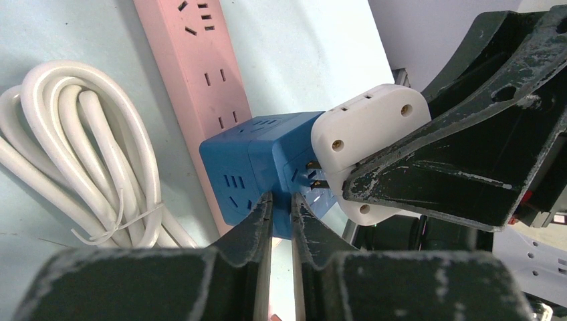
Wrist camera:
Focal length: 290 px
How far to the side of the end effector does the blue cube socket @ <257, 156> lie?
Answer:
Around 1.3 centimeters to the left.
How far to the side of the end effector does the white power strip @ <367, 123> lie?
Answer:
Around 3.9 centimeters to the right.
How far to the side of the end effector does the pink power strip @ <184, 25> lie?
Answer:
Around 5.6 centimeters to the left.
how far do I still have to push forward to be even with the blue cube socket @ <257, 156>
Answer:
1.4 centimeters from the fingertips.
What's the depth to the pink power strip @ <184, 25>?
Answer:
The pink power strip @ <184, 25> sits about 16.3 centimeters away.
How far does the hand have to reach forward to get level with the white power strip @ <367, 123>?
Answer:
1.6 centimeters ahead.
